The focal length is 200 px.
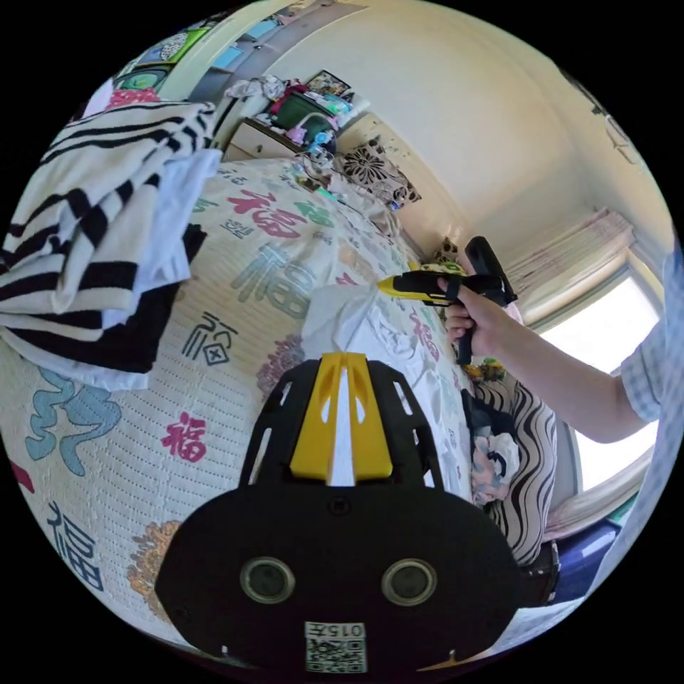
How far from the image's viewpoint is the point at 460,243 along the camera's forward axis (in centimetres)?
148.9

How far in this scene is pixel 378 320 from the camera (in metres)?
0.470

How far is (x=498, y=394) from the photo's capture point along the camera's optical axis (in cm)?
89.0

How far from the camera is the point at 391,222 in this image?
1.013 meters

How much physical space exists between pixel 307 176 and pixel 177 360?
3.147 feet

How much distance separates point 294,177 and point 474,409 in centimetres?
115.8

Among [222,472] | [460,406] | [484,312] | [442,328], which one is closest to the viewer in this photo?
[222,472]

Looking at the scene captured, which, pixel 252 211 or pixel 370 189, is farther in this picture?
pixel 370 189

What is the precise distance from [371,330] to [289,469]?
38.3 centimetres

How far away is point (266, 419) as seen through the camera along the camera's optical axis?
0.251 feet

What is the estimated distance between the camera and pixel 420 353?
55.4 cm

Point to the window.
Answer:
(627, 335)

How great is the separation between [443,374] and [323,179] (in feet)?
3.397

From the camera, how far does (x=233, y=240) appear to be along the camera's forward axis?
0.266 meters

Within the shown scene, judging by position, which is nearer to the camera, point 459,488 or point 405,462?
point 405,462

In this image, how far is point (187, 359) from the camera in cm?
16.5

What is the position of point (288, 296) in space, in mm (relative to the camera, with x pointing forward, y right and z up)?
(300, -89, 82)

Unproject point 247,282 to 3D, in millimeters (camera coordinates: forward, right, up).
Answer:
(255, -139, 94)
